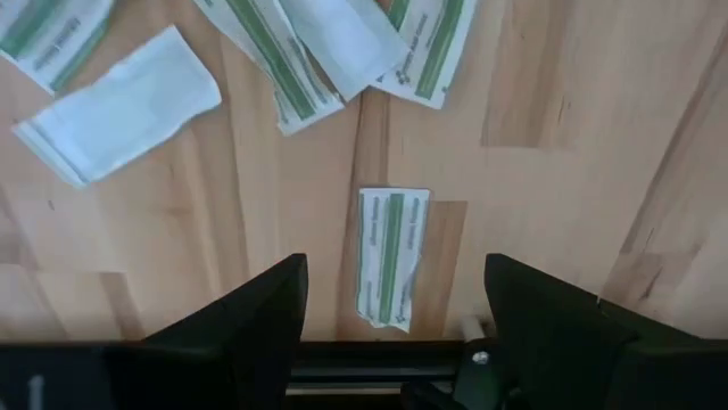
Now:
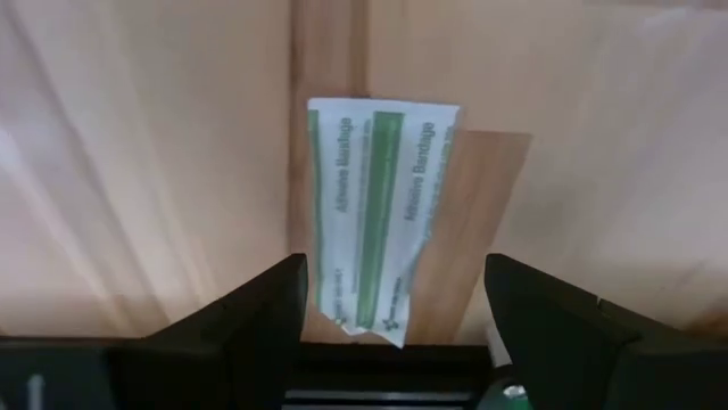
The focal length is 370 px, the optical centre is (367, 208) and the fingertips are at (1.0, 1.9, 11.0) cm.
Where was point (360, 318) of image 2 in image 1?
[381, 315]
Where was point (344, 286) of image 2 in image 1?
[372, 293]
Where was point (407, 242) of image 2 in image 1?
[408, 262]
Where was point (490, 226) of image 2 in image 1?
[454, 252]
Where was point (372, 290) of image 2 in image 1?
[389, 295]
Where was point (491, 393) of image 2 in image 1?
[466, 362]
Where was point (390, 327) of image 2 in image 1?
[400, 320]
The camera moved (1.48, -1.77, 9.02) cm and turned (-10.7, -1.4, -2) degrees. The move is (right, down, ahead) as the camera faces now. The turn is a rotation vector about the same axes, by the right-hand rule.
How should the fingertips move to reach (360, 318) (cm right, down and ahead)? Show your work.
Match in image 1: (381, 315)
Lens distortion: small
With the camera's turn undone = (381, 315) rotated by (10.7, 1.4, 2) degrees = (387, 244)
Shift in y = 244 - 318 = -74 px
Pixels from centre = 244 - 208 = 36 px
Depth = (focal length * move down - pixels from centre * move ahead) / shift = (370 * (-1.77) - 36 * 9.02) / (-74) = (-654.9 - 324.72) / (-74) = -979.62 / (-74) = 13.2 cm
Right of the camera = (x - centre x) * depth / focal length = (360 - 367) * 13.2 / 370 = -0.2 cm
Down from the camera = (y - centre y) * depth / focal length = (318 - 208) * 13.2 / 370 = 3.9 cm
From the fingertips = (right, down, depth) - fingertips = (-0.2, 3.9, 13.2) - (1.0, 1.9, 11.0) = (-1.2, 2.0, 2.2) cm
Would the fingertips close on that exact spot? no
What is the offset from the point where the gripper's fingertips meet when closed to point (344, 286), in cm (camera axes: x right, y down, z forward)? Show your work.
Match in image 1: (372, 293)
Lens distortion: small
With the camera's turn undone = (372, 293) rotated by (10.7, 1.4, 2) degrees = (379, 223)
Shift in y = 223 - 286 = -63 px
Pixels from centre = 223 - 208 = 15 px
Depth = (focal length * move down - pixels from centre * move ahead) / shift = (370 * (-1.77) - 15 * 9.02) / (-63) = (-654.9 - 135.3) / (-63) = -790.2 / (-63) = 12.5 cm
Right of the camera = (x - centre x) * depth / focal length = (344 - 367) * 12.5 / 370 = -0.8 cm
Down from the camera = (y - centre y) * depth / focal length = (286 - 208) * 12.5 / 370 = 2.6 cm
From the fingertips = (right, down, depth) - fingertips = (-0.8, 2.6, 12.5) - (1.0, 1.9, 11.0) = (-1.8, 0.7, 1.5) cm
Would the fingertips close on that exact spot? maybe
